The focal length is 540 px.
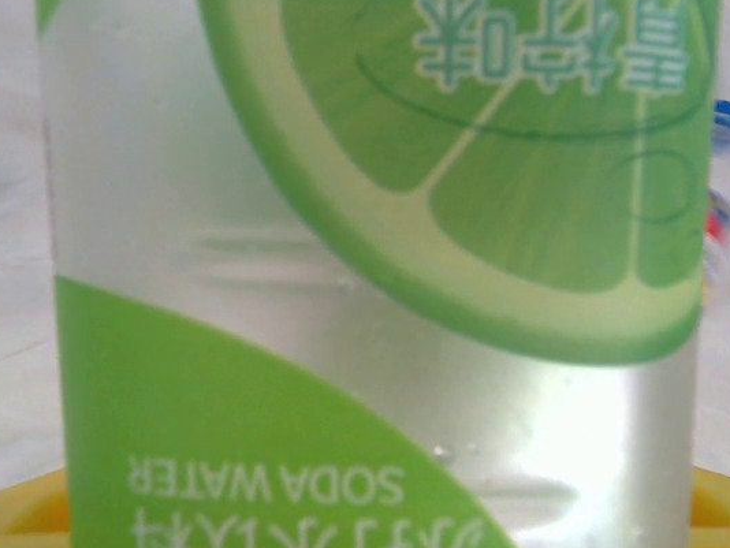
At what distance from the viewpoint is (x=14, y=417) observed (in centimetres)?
21.0

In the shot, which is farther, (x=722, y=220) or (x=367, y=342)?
(x=722, y=220)

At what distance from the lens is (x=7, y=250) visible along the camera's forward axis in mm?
221

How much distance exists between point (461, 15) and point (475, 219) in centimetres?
2.0

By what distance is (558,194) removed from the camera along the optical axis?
2.12 inches

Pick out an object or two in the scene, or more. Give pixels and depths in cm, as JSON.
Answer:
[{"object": "green lime label", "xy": [388, 197], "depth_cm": 5.4}]

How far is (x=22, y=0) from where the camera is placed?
0.244 metres

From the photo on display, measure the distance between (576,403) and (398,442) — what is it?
0.061 feet

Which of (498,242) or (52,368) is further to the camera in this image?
(52,368)

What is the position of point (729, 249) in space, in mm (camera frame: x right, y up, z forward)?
(254, 17, 370)

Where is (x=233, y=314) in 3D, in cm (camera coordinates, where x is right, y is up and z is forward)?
(-1.3, -0.4, 5.4)

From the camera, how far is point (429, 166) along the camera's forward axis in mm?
53

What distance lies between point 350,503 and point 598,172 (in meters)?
0.041

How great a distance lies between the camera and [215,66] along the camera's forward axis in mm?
52

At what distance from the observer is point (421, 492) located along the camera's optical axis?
53mm

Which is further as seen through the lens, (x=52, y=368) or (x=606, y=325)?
(x=52, y=368)

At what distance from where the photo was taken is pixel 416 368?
0.176ft
